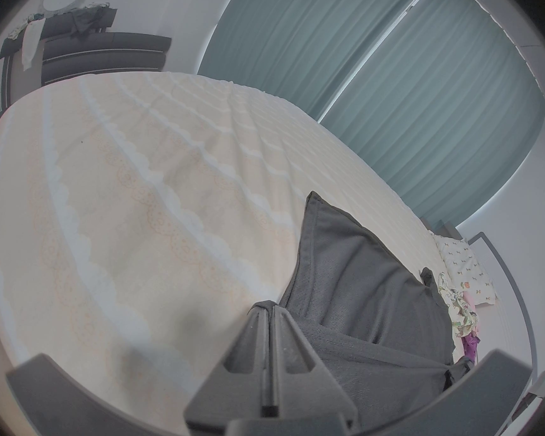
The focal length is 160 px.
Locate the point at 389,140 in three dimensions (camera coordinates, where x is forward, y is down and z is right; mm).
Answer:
(1172, -679, 1017)

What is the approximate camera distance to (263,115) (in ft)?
1.428

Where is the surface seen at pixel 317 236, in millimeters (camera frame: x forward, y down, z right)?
(181, 20, 50)

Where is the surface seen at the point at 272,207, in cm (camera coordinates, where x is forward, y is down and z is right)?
(18.1, -1.2, -0.1)

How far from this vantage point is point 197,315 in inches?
3.26

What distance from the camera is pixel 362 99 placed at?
1.101 meters

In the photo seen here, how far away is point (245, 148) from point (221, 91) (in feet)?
1.196

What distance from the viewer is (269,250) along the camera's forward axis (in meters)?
0.143

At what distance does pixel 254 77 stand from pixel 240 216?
1839 mm

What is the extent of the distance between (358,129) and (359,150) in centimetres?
18.9

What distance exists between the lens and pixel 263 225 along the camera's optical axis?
0.158 metres

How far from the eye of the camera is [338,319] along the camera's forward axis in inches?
4.63

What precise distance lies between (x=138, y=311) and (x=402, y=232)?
2.134ft

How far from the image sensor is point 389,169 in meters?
1.290

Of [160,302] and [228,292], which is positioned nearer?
[160,302]

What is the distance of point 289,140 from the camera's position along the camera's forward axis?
37.9 centimetres

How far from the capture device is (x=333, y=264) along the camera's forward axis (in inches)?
6.30

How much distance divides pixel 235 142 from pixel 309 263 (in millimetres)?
198

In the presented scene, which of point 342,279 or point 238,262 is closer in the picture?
point 238,262

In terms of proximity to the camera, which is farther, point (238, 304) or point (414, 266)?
point (414, 266)

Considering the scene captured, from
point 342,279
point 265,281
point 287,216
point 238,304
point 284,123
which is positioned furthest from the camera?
point 284,123

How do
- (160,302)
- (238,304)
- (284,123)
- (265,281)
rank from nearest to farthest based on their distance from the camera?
(160,302), (238,304), (265,281), (284,123)

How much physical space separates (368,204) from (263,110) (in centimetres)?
42.4
